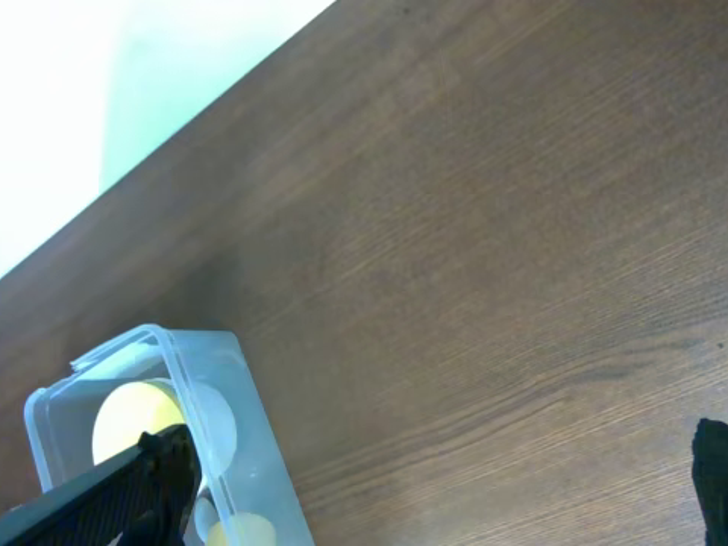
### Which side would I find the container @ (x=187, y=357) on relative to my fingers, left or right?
Left.

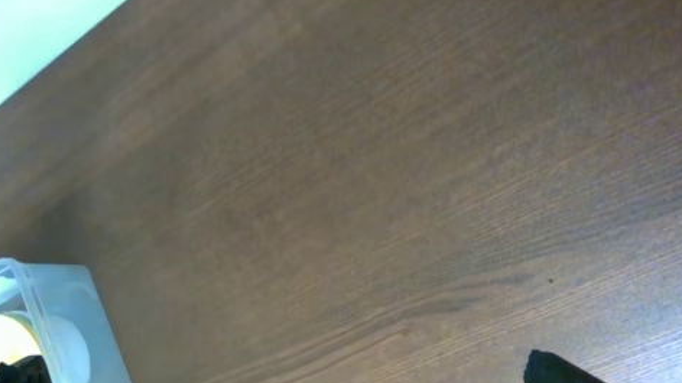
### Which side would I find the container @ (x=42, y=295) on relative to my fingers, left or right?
Left.

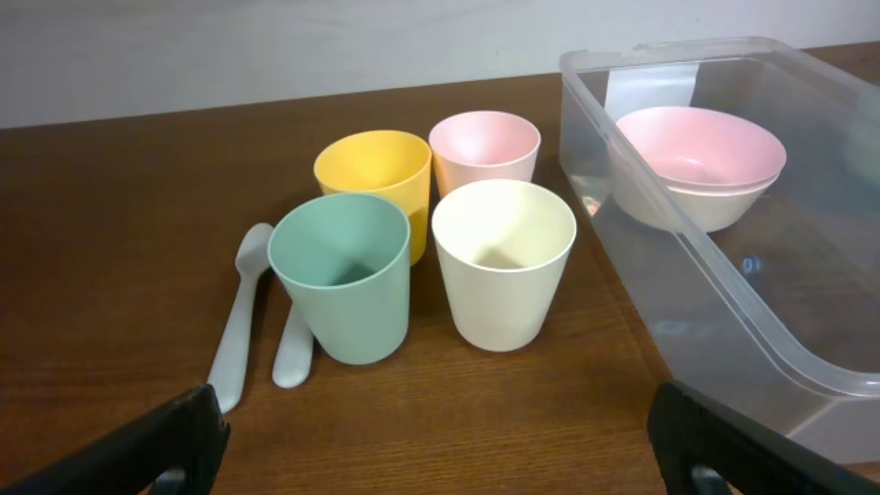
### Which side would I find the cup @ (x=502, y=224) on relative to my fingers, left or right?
Right.

